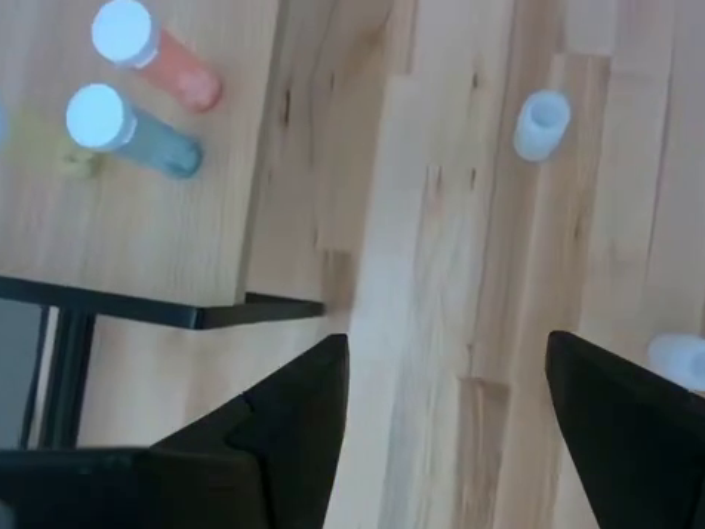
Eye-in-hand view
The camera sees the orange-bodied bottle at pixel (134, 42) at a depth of 19.4 cm.
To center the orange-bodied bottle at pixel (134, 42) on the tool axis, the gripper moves 12.1 cm left and 7.7 cm up.
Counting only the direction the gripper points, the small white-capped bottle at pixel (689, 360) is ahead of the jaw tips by 16.8 cm.
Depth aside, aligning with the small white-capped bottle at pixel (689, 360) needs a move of 17.0 cm right and 10.0 cm down.
